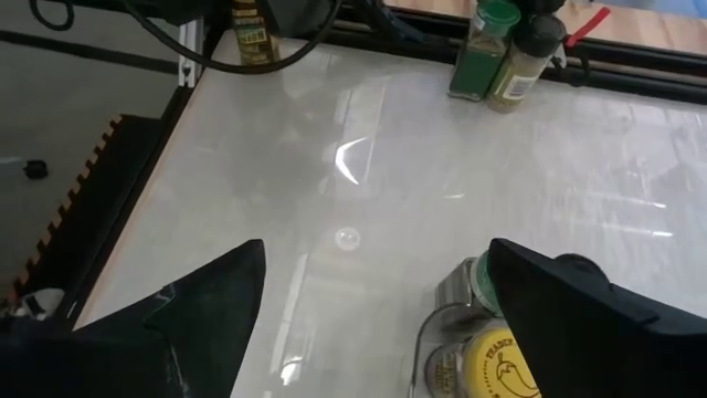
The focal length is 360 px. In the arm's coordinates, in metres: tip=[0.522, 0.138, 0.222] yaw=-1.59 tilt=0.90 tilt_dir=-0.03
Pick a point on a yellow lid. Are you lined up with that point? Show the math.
Yellow lid: at (499, 377)
Where the gripper would land if lowered straight down: (357, 359)
Gap right in the picture ≈ 0.072 m
Gap up in the picture ≈ -0.023 m
Picture right, in the arm's axes = (cos(yaw), sin(yaw)) = (cos(-1.59), sin(-1.59)) = (-0.019, -1.000)
Picture up, in the arm's axes = (-sin(yaw), cos(yaw)) = (1.000, -0.019)
Move = gap right × picture right + gap up × picture up = 0.072 × (-0.019, -1.000) + (-0.023) × (1.000, -0.019) = (-0.024, -0.072) m
Goal = tip + move = (0.522, 0.138) + (-0.024, -0.072) = (0.498, 0.066) m
Distance to move = √((-0.024)² + (-0.072)²) = 0.076 m
Lined up (within 0.02 m)? 0.076 ≥ 0.02, so no
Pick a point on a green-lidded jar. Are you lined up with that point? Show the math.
Green-lidded jar: at (497, 17)
Where the gripper would land if lowered straight down: (357, 359)
Gap right in the picture ≈ 0.133 m
Gap up in the picture ≈ 0.294 m
Picture right, in the arm's axes = (cos(yaw), sin(yaw)) = (cos(-1.59), sin(-1.59)) = (-0.019, -1.000)
Picture up, in the arm's axes = (-sin(yaw), cos(yaw)) = (1.000, -0.019)
Move = gap right × picture right + gap up × picture up = 0.133 × (-0.019, -1.000) + 0.294 × (1.000, -0.019) = (0.291, -0.139) m
Goal = tip + move = (0.522, 0.138) + (0.291, -0.139) = (0.813, -0.001) m
Distance to move = √(0.291² + (-0.139)²) = 0.322 m
Lined up (within 0.02 m)? 0.322 ≥ 0.02, so no
